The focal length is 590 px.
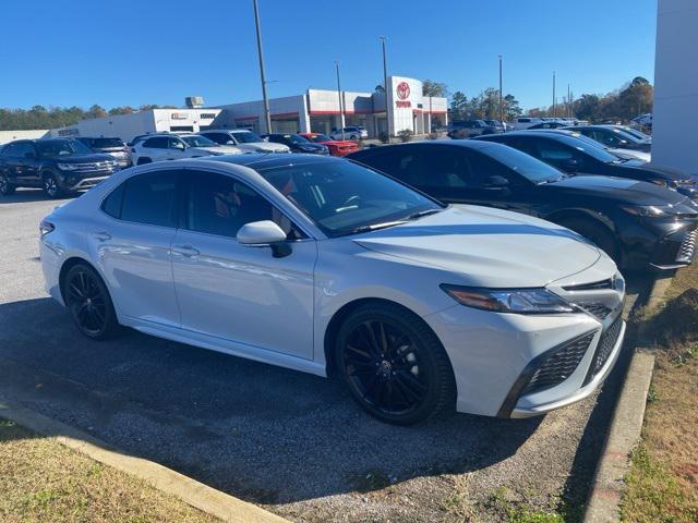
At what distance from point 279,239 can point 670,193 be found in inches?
201

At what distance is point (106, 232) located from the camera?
16.0ft

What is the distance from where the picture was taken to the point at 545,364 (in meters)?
3.08

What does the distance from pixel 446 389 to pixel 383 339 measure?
466 mm

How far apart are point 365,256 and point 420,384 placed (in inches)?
31.9

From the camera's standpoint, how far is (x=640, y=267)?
6094 millimetres

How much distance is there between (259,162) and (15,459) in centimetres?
250

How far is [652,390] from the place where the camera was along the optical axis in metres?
3.79

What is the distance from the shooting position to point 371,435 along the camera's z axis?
3521mm

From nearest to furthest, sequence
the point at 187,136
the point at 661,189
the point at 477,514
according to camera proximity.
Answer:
the point at 477,514 → the point at 661,189 → the point at 187,136

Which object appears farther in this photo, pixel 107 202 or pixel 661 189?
pixel 661 189

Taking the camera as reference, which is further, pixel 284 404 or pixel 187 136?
pixel 187 136

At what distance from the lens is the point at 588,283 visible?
3.36m

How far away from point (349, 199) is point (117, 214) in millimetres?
2059

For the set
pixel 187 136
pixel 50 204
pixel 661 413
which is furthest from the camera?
pixel 187 136

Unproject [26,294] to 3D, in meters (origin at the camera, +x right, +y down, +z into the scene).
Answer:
(-3.76, 0.39, 6.83)

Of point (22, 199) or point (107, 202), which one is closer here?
point (107, 202)

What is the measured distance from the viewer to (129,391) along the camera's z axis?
4.31m

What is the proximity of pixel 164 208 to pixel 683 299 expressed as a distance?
4.22 metres

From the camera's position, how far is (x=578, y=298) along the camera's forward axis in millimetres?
3250

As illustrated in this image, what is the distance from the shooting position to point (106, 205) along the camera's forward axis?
507 centimetres

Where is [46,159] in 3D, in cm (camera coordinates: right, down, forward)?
(-884, -298, 1709)

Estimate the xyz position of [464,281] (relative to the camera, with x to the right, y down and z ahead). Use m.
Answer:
(0.63, 0.11, 3.18)
